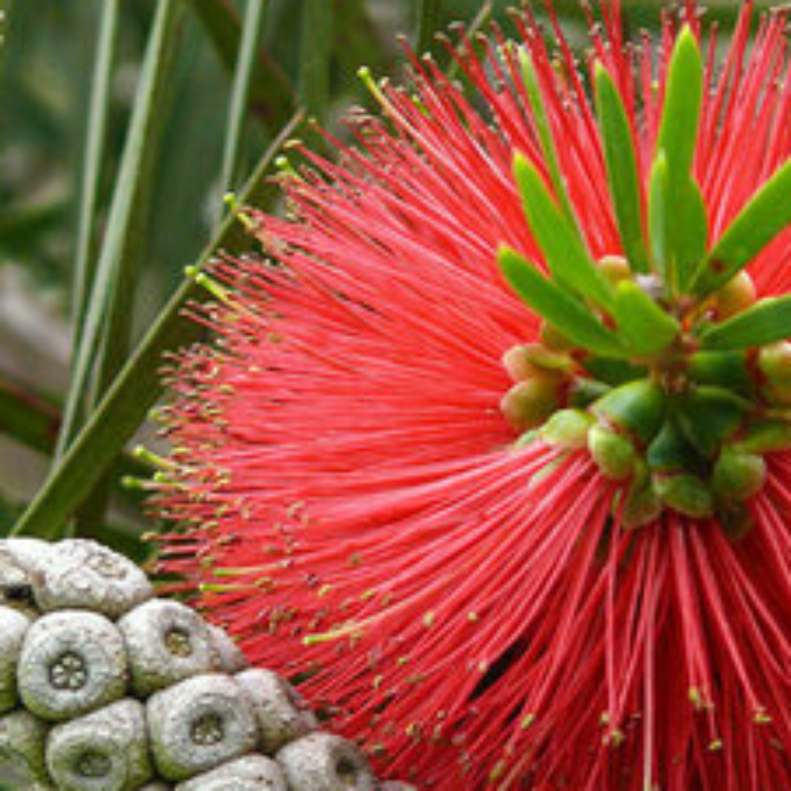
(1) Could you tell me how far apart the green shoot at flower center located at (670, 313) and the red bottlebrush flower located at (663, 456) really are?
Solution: 0.009 m.
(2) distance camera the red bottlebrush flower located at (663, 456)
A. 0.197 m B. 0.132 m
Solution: A.
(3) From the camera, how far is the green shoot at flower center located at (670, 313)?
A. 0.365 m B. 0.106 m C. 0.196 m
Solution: C.
